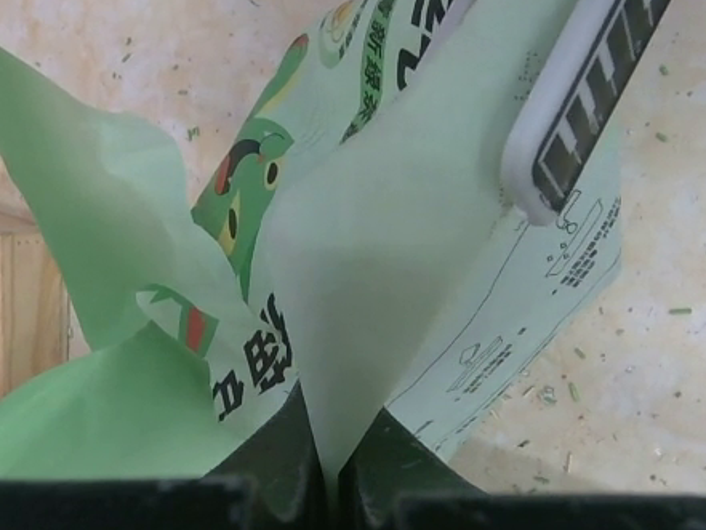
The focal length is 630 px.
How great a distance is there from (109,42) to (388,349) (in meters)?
0.379

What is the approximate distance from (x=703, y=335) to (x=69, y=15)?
1.352ft

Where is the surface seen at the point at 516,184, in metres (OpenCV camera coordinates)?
(0.020, -0.010, 0.077)

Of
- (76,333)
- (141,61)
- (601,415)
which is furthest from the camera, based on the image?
(76,333)

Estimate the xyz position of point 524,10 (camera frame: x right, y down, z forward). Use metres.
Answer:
(0.020, -0.029, 0.074)

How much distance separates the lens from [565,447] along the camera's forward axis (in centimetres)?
29.5

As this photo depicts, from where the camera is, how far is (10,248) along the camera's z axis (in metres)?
0.399

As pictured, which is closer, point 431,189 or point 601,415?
point 431,189

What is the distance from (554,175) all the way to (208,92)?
12.56 inches

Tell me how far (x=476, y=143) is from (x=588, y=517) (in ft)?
0.171

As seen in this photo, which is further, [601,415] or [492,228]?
[601,415]

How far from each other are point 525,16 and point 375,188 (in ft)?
0.086

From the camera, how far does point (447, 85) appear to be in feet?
0.246

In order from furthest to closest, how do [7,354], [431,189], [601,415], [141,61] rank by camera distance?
[7,354] > [141,61] > [601,415] > [431,189]

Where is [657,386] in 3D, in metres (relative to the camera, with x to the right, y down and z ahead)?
(0.133, 0.053, 0.273)

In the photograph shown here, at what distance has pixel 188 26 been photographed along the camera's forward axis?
36.6cm

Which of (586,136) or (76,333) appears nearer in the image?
(586,136)

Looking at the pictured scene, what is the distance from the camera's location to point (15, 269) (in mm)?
404

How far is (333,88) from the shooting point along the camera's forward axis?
182mm

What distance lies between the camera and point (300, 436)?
3.76 inches

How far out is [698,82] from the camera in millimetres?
254

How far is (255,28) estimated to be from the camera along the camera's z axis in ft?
1.133
